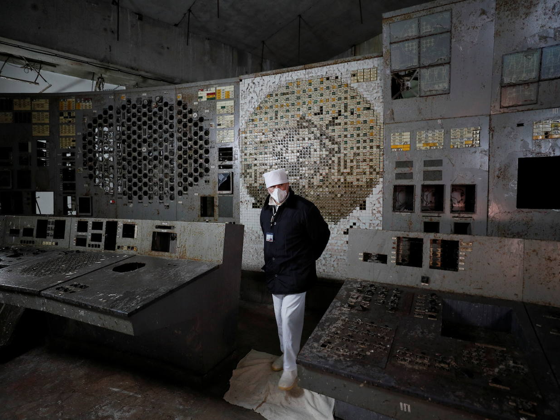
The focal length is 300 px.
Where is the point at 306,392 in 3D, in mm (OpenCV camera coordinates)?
(184, 1235, 2006)

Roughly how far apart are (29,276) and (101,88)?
3994mm

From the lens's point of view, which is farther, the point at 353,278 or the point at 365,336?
the point at 353,278

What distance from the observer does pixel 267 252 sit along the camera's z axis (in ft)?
7.51

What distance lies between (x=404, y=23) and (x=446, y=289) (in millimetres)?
2413

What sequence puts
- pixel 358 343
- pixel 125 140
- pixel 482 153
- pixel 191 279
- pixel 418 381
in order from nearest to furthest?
pixel 418 381
pixel 358 343
pixel 191 279
pixel 482 153
pixel 125 140

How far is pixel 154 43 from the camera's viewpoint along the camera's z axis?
4.64 m

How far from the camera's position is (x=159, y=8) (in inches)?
174

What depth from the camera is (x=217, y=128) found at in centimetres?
374

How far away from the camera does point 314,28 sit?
16.8 ft

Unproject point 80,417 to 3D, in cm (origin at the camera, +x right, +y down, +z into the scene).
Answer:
(-123, 129, 189)

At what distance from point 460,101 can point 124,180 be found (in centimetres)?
400

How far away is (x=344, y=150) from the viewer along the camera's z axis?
10.3 ft

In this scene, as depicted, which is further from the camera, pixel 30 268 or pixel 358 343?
pixel 30 268

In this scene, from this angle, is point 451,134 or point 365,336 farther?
point 451,134

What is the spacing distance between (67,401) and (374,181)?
3.02m

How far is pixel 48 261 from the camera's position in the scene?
241 cm

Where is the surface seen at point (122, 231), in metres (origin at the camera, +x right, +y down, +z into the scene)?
(-1.34, 0.19, 2.58)

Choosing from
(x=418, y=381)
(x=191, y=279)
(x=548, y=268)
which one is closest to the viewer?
(x=418, y=381)

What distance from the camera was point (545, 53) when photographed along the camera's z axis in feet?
7.48

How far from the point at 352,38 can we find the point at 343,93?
3284mm

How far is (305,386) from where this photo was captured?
108 centimetres

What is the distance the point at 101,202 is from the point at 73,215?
1.61ft
